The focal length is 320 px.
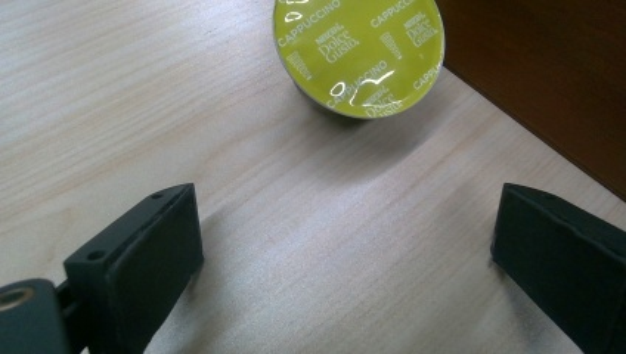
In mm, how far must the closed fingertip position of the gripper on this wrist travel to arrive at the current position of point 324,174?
11

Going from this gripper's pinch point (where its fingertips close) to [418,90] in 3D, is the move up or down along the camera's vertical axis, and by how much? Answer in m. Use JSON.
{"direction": "up", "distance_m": 0.035}

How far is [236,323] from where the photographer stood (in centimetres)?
9.5

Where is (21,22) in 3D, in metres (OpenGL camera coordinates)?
(-0.135, 0.072, -0.148)

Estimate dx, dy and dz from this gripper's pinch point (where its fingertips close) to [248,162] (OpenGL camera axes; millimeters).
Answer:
(-33, 13, -5)

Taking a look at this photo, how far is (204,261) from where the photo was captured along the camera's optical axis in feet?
0.334

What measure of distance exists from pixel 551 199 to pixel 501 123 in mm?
59

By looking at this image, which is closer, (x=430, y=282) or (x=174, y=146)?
(x=430, y=282)

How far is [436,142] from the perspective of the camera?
123mm

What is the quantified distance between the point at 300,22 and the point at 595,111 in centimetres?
9.8

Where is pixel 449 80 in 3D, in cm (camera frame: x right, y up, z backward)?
(5.8, 4.1, -13.6)

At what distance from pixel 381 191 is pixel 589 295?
62 millimetres

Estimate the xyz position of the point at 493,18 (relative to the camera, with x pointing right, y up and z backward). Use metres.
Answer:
(0.063, 0.056, -0.111)

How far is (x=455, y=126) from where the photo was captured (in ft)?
0.413

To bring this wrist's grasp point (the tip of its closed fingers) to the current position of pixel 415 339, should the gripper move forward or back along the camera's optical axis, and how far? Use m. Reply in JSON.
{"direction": "back", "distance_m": 0.020}

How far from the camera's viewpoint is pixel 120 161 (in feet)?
0.386

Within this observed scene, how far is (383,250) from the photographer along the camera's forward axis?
0.105 m

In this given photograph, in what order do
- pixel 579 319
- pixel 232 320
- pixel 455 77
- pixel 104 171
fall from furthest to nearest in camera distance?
1. pixel 455 77
2. pixel 104 171
3. pixel 232 320
4. pixel 579 319

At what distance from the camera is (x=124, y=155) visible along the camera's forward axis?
0.119m

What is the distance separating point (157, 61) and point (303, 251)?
10.5 centimetres

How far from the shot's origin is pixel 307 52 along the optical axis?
0.098 metres

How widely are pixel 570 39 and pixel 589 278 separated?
0.075 meters

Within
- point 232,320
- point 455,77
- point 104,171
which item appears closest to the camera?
point 232,320

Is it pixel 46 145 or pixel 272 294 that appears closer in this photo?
pixel 272 294

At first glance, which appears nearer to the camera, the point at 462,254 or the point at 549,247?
the point at 549,247

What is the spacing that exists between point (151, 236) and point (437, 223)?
0.087 m

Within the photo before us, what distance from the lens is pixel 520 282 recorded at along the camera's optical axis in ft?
0.265
